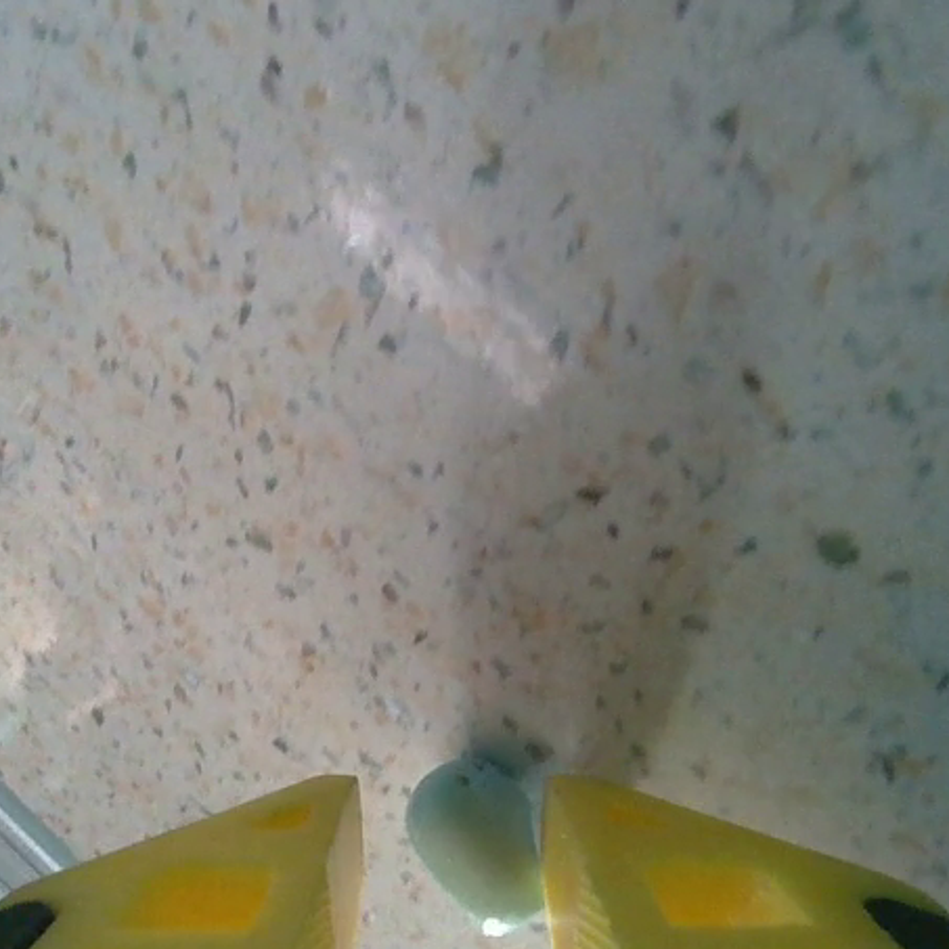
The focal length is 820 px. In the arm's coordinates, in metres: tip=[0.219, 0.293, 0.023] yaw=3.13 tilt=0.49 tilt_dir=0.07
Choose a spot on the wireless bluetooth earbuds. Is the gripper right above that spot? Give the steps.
Wireless bluetooth earbuds: at (474, 839)
Going straight down, the gripper lands at: (472, 783)
Gap right in the image: about 0.002 m
Gap up in the image: about -0.005 m
Image right, in the arm's axes = (cos(yaw), sin(yaw)) = (cos(3.13), sin(3.13)) = (-1.000, 0.012)
Image up, in the arm's axes = (-sin(yaw), cos(yaw)) = (-0.012, -1.000)
Move = gap right * image right + gap up * image up = 0.002 * (-1.000, 0.012) + (-0.005) * (-0.012, -1.000) = (-0.002, 0.005) m
Goal = tip + move = (0.219, 0.293) + (-0.002, 0.005) = (0.217, 0.298) m
Length of the move = sqrt((-0.002)^2 + 0.005^2) = 0.005 m
Lined up (within 0.02 m)? 0.005 < 0.02, so yes
